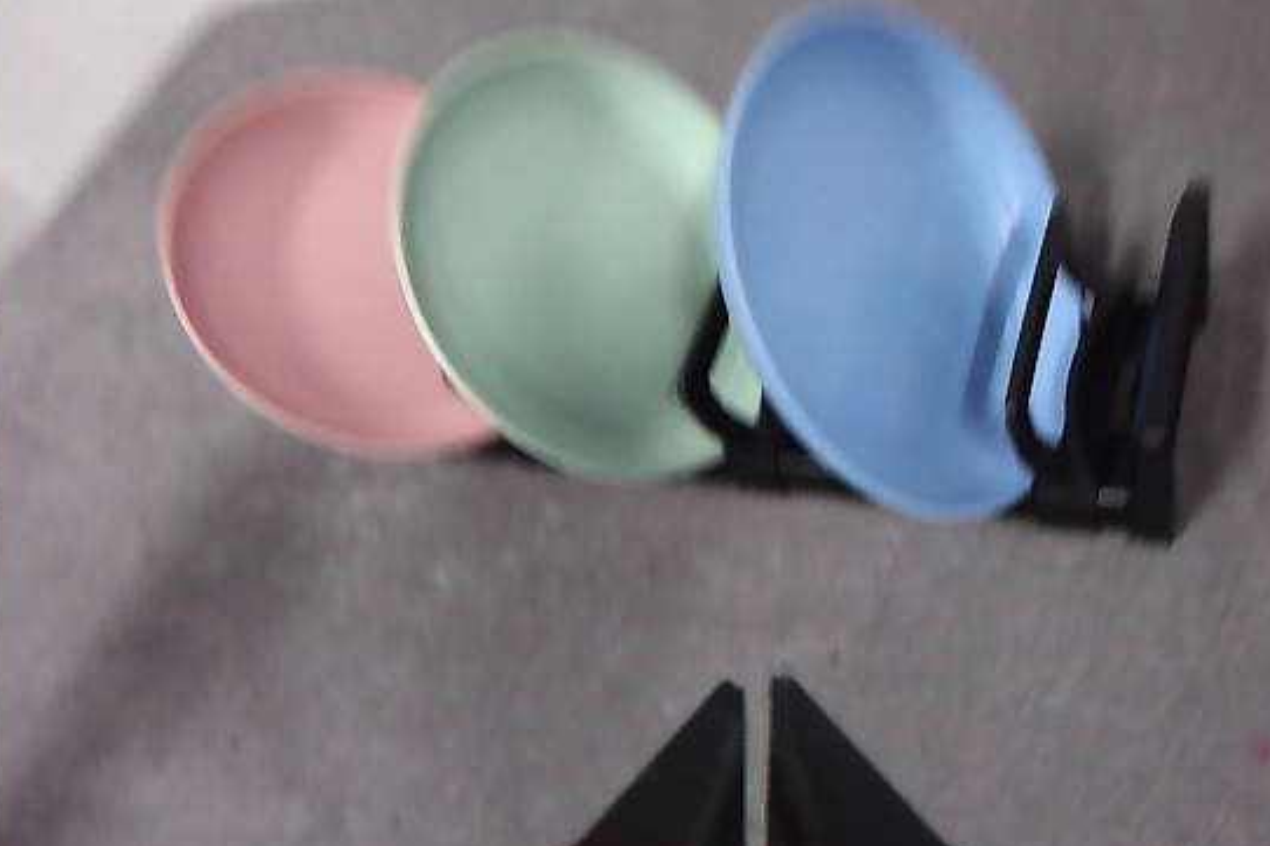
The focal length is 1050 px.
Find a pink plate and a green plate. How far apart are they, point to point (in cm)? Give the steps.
Pink plate: at (277, 219), depth ≈ 51.8 cm
Green plate: at (558, 273), depth ≈ 46.7 cm
Offset in the image plane ≈ 15.0 cm
Depth offset = 51.8 − 46.7 = 5.1 cm
Total distance = √(offset in the image plane² + depth offset²) = √(15.0² + 5.1²) = 15.8 cm
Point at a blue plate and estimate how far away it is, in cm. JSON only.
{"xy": [886, 186], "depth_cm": 42.1}
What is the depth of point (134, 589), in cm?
59.2
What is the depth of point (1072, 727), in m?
0.387
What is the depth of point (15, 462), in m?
0.696
